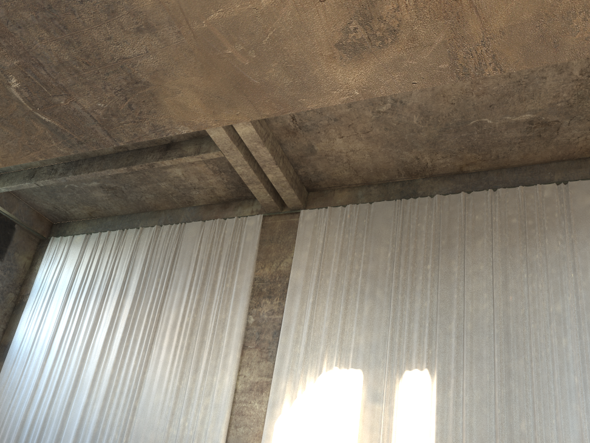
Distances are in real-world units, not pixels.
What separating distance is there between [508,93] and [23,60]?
918cm

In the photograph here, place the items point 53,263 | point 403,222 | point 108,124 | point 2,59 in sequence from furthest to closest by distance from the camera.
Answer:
point 53,263 → point 403,222 → point 108,124 → point 2,59

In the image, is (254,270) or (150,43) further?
(254,270)

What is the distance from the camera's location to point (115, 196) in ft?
52.4

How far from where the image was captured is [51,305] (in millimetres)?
15620

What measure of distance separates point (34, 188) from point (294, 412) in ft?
35.1

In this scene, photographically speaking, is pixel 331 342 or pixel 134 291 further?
pixel 134 291

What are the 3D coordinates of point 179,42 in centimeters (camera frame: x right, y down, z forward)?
(-75, -115, 367)

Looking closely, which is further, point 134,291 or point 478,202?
point 134,291

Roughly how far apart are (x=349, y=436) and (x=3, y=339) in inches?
451

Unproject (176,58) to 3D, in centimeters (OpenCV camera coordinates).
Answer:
(-80, -109, 378)

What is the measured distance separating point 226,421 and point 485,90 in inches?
344

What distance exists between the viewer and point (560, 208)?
11.3m

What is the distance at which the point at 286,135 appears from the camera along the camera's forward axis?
499 inches

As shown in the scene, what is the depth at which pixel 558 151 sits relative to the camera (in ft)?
38.9

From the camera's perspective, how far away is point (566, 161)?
12.0 meters

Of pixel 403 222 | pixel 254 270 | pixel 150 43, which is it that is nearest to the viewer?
pixel 150 43

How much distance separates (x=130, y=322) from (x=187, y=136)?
16.7ft

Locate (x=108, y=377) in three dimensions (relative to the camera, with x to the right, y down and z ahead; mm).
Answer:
(-4787, 3974, 13322)

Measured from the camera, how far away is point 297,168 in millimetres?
13657

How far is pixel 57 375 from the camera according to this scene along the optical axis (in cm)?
1409

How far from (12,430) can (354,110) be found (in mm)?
11939

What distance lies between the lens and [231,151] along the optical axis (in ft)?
41.3
